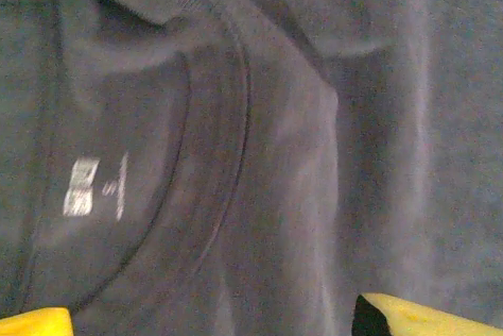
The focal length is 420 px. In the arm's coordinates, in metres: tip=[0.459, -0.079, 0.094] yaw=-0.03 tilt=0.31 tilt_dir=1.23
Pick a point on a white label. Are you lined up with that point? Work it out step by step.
White label: pixel (84, 186)
Where the gripper would land: (194, 216)
Error right in the image ≈ -0.044 m
Error up in the image ≈ 0.015 m
Image right, in the arm's axes = (cos(yaw), sin(yaw)) = (cos(-0.03), sin(-0.03)) = (1.000, -0.030)
Image up, in the arm's axes = (-sin(yaw), cos(yaw)) = (0.030, 1.000)
Move = error right × image right + error up × image up = -0.044 × (1.000, -0.030) + 0.015 × (0.030, 1.000) = (-0.044, 0.016) m
Target = tip + move = (0.459, -0.079) + (-0.044, 0.016) = (0.415, -0.063) m
Length of the move = √((-0.044)² + 0.016²) = 0.047 m
Lined up (within 0.02 m)? 0.047 ≥ 0.02, so no
